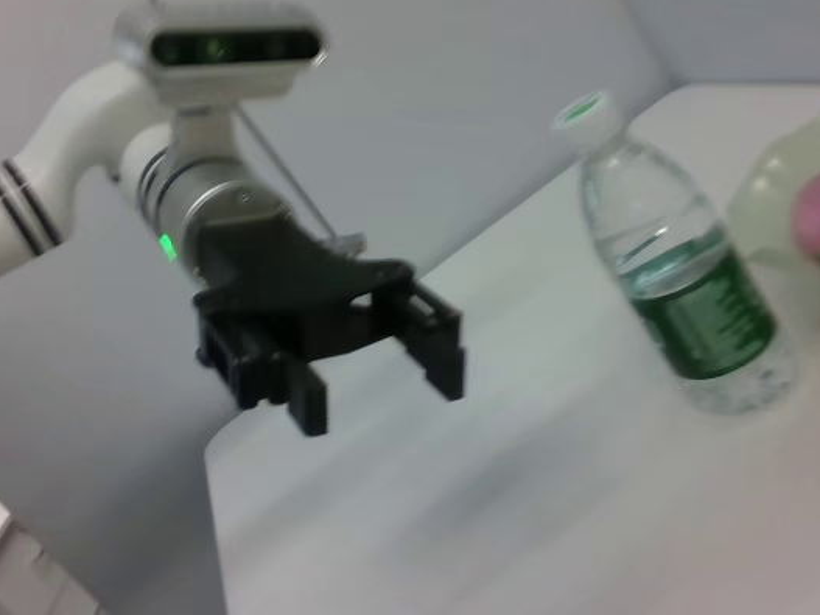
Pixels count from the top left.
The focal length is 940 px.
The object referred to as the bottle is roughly 18 cm long.
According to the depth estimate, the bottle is 46 cm from the camera.
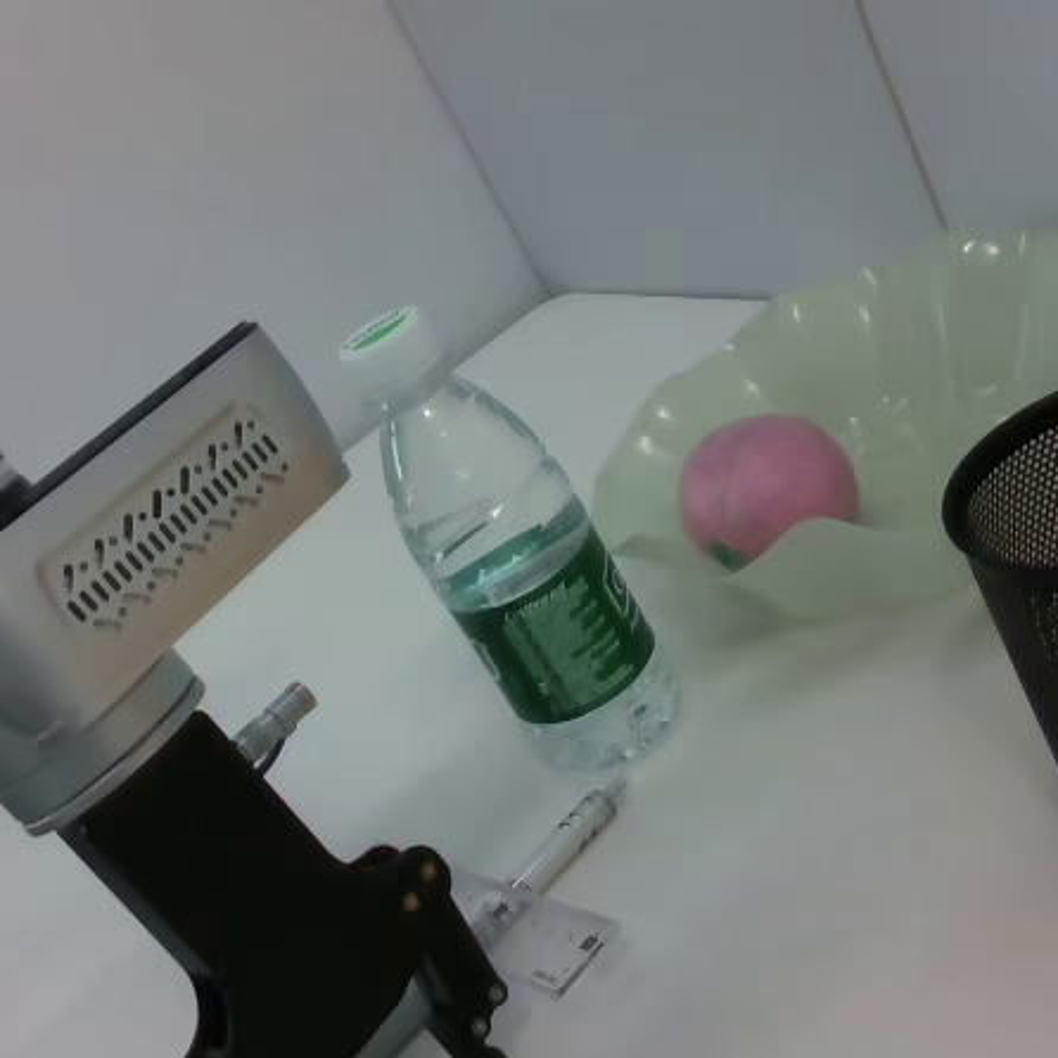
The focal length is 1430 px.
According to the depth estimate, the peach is 53 cm from the camera.
